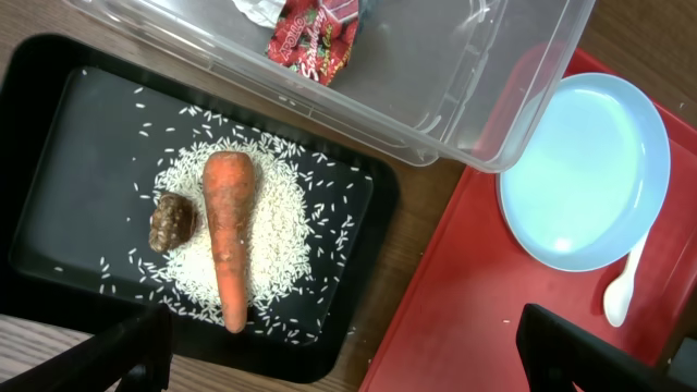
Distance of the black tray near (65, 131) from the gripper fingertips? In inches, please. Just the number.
10.9
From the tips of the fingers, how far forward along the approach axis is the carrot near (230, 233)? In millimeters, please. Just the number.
150
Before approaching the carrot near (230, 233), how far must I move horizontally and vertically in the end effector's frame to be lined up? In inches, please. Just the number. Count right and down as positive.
[-3.4, 2.6]
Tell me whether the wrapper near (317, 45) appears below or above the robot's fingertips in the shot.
above
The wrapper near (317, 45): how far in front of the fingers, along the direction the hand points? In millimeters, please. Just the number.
215
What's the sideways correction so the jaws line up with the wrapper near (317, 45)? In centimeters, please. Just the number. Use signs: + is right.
-2.3
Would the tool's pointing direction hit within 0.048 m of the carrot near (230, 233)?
no
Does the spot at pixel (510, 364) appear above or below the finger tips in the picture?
below
